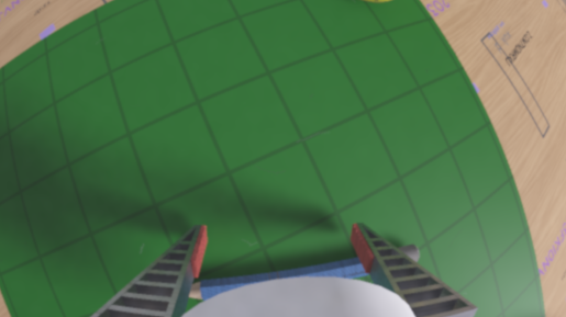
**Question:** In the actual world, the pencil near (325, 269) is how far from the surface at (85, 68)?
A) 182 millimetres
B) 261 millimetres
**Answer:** A

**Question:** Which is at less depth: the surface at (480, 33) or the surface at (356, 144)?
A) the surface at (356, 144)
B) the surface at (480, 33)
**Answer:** A

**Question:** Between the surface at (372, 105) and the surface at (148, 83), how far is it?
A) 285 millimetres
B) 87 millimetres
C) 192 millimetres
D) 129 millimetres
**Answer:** D

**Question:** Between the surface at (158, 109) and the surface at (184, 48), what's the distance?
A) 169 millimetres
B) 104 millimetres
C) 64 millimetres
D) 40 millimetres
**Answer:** D

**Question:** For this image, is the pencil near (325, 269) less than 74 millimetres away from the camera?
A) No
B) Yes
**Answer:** A

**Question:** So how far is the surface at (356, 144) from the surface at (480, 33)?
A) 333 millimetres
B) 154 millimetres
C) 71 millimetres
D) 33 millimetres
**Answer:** B

